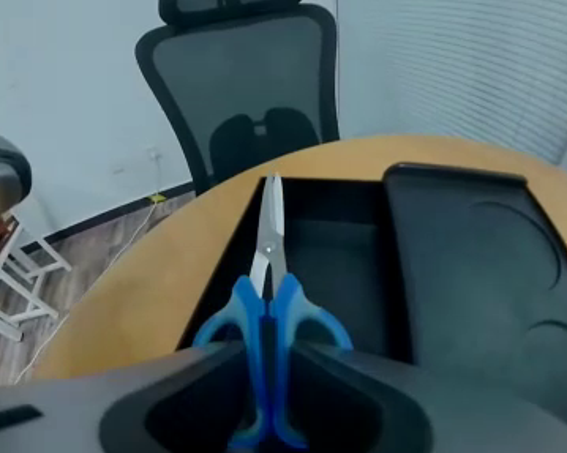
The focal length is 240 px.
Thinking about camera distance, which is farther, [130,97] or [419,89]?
[130,97]

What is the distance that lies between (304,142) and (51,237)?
73.21 inches

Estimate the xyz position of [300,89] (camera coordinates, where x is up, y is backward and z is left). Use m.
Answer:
(0.374, -0.603, -0.052)

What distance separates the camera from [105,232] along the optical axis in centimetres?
135.9

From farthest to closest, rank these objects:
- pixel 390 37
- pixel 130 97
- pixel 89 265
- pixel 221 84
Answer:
pixel 89 265 > pixel 130 97 > pixel 390 37 > pixel 221 84

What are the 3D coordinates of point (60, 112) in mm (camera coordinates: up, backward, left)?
(626, -913, 1194)

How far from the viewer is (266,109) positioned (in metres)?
0.604

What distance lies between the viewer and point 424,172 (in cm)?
17.2

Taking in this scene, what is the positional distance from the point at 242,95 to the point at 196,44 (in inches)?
6.83

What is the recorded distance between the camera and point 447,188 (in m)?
0.167

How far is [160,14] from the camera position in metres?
0.392

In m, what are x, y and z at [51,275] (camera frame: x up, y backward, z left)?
(-0.318, -1.116, 1.469)

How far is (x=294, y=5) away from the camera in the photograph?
49.2 cm

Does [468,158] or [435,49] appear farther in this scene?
[435,49]

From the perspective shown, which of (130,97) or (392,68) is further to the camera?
(130,97)

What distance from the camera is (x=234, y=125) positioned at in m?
0.600

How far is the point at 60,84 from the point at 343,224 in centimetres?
152.9

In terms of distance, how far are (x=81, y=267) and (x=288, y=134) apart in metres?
1.437

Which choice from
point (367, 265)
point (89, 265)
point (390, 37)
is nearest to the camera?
point (367, 265)

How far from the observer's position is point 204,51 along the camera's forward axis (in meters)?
0.495

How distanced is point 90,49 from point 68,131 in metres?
0.474

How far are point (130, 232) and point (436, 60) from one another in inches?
69.06

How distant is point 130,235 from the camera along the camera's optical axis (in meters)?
1.334
